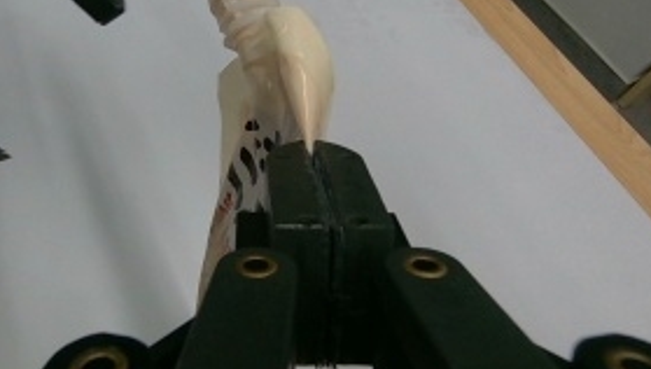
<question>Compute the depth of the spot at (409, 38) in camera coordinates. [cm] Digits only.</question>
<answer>43.0</answer>
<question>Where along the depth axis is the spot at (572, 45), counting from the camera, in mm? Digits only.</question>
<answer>1482</answer>
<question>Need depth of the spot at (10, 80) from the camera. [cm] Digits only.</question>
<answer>30.7</answer>
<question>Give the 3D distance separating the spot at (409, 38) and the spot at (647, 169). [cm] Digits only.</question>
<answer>22.2</answer>
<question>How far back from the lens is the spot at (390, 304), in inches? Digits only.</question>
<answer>2.8</answer>
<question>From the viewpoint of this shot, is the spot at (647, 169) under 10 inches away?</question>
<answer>no</answer>
